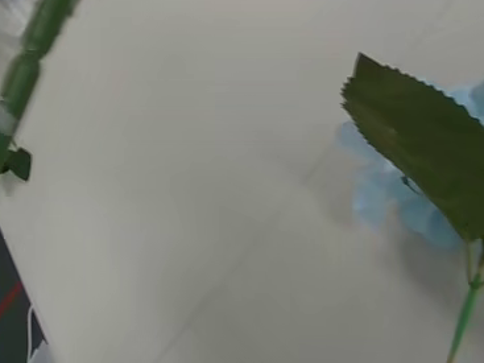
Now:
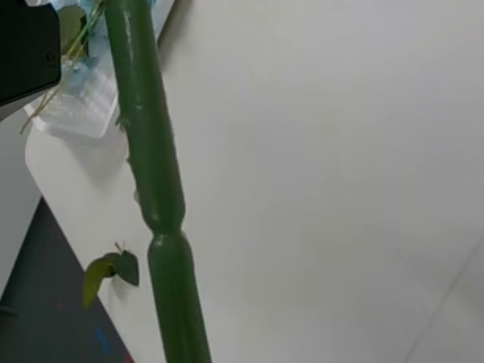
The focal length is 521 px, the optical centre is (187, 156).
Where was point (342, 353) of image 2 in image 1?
[204, 237]
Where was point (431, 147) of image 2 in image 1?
[314, 64]
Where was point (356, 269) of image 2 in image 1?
[231, 166]
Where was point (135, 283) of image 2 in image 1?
[25, 177]
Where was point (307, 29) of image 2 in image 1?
out of view
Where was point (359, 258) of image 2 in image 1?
[235, 156]
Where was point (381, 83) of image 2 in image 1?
[285, 8]
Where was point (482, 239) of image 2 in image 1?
[338, 141]
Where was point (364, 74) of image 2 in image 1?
out of view
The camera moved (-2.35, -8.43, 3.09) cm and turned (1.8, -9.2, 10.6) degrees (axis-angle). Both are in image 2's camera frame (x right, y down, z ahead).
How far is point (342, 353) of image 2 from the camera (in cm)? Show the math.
Match in image 1: (204, 237)
Lens distortion: small
With the camera's turn undone = (204, 237) rotated by (-1.8, 9.2, -10.6) degrees = (305, 243)
Disparity in y = 243 - 353 = -110 px
Pixels from centre = 243 - 156 = 87 px
Depth = (focal length * move down - pixels from centre * move ahead) / disparity = (521 * (-8.43) - 87 * 3.09) / (-110) = (-4392.03 - 268.83) / (-110) = -4660.86 / (-110) = 42.4 cm
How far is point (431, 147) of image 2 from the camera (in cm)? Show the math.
Match in image 1: (314, 64)
Lens distortion: small
With the camera's turn undone = (314, 64) rotated by (-1.8, 9.2, -10.6) degrees = (387, 46)
Disparity in y = 46 - 147 = -101 px
Pixels from centre = 46 - 156 = -110 px
Depth = (focal length * move down - pixels from centre * move ahead) / disparity = (521 * (-8.43) - (-110) * 3.09) / (-101) = (-4392.03 - (-339.9)) / (-101) = -4052.13 / (-101) = 40.1 cm
